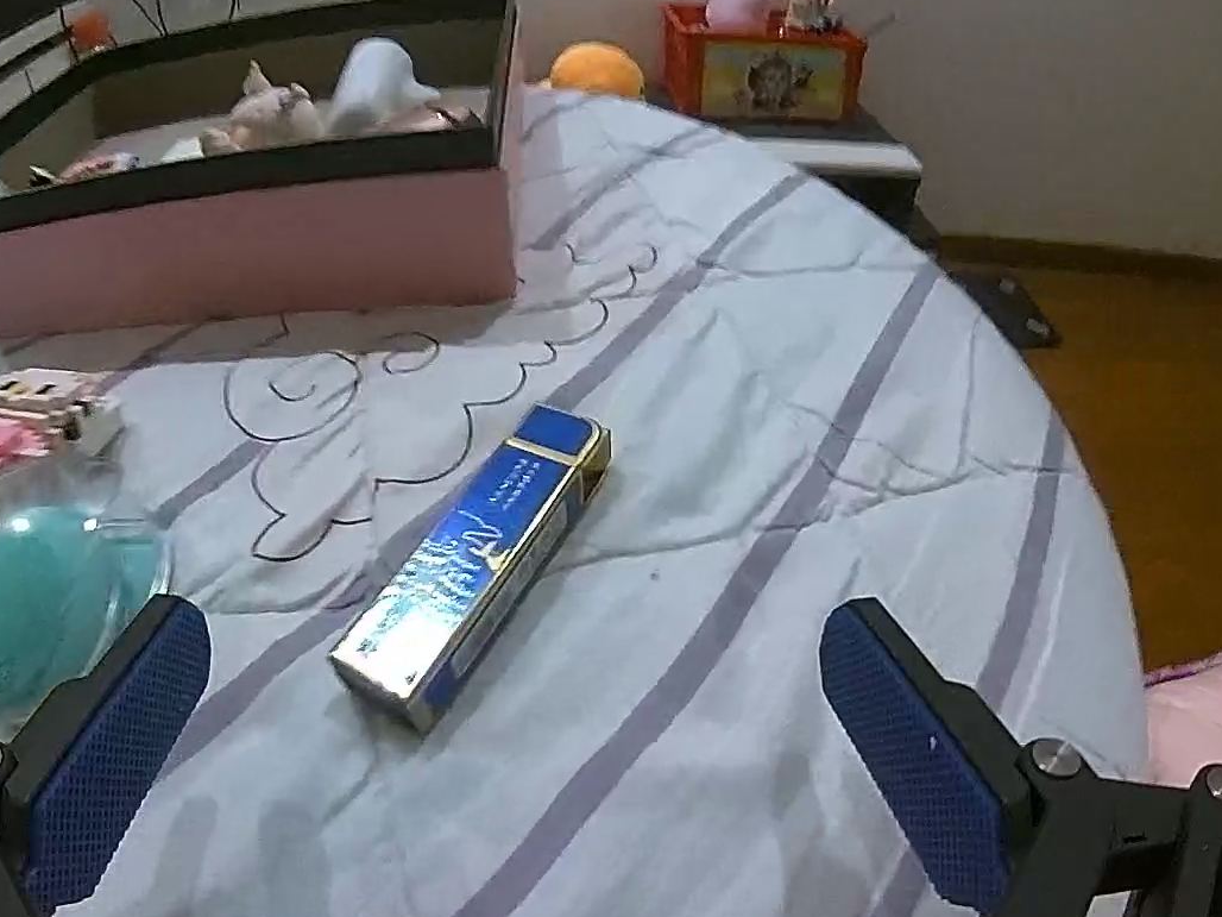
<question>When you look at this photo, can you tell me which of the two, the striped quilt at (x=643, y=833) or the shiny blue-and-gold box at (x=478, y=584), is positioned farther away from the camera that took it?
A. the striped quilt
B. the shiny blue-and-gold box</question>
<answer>B</answer>
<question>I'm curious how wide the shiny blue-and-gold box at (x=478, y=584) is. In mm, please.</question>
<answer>23 mm</answer>
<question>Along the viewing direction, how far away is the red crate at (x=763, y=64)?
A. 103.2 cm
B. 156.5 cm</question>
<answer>A</answer>
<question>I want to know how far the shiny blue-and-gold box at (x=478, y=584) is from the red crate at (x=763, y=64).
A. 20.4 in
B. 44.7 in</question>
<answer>B</answer>
